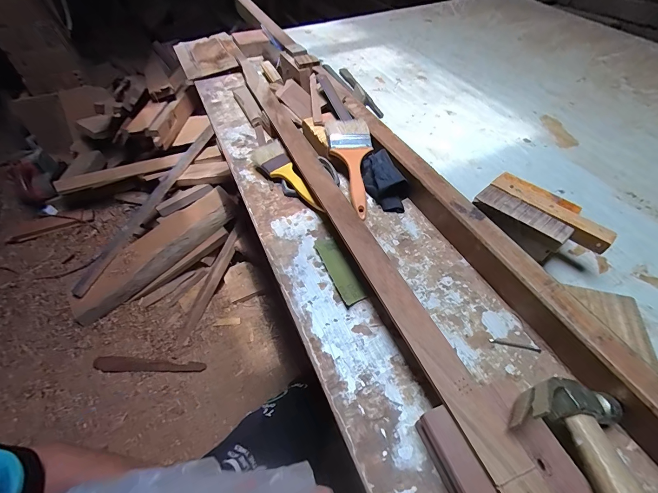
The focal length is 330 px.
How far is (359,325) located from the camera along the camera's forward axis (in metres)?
0.373

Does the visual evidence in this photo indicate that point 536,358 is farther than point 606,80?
No

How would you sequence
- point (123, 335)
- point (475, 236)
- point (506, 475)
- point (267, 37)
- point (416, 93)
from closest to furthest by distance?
point (506, 475) → point (475, 236) → point (416, 93) → point (267, 37) → point (123, 335)

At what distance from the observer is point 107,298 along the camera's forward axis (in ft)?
4.075

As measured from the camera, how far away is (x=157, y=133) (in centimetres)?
155.0

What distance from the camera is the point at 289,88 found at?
2.302ft

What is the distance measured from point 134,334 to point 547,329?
129.2cm

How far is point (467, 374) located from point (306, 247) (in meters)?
0.245

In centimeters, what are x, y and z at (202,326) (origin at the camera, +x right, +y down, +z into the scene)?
(-45.5, 28.8, 118.9)

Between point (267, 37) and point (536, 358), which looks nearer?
point (536, 358)

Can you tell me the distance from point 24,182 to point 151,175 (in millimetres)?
656

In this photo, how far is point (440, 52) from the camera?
0.894m

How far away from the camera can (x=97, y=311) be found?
4.038 ft

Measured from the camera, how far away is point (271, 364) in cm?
112.7

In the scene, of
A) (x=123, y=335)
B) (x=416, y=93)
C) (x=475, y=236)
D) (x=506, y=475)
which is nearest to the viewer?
(x=506, y=475)

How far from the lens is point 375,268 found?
0.375 m

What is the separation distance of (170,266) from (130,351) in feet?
1.076

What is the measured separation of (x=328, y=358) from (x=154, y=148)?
1655mm

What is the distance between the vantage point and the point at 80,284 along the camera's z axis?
130.2cm

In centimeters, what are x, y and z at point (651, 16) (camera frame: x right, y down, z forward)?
(148.4, -105.9, 152.2)

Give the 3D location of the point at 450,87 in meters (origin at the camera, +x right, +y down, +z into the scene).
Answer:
(0.281, -0.367, 0.763)

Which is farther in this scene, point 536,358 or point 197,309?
point 197,309

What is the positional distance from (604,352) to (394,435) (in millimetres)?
208
